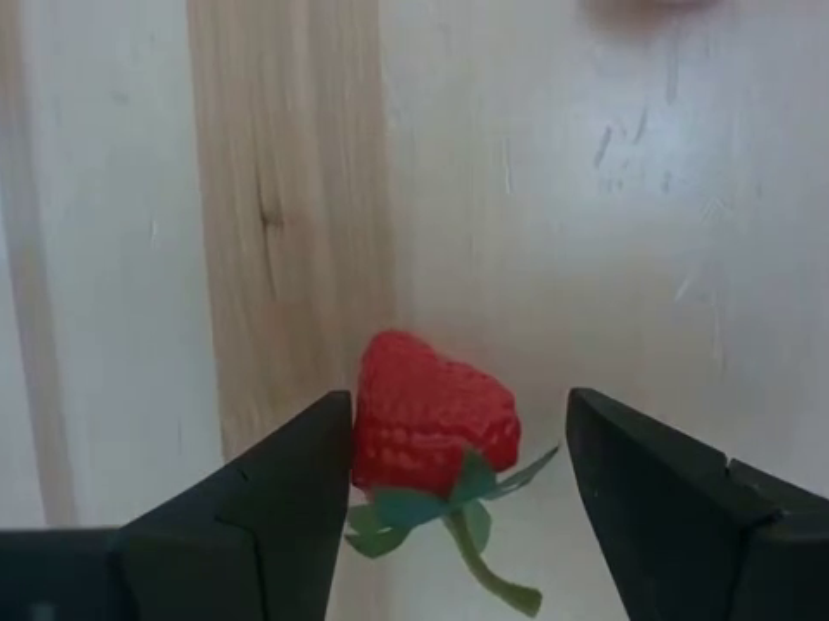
<question>Which way and how far, on each of its three axes, should the hand travel to reach the red strawberry? (in inches)</question>
<answer>Left: 0.2 inches, up: 0.1 inches, back: 0.2 inches.</answer>
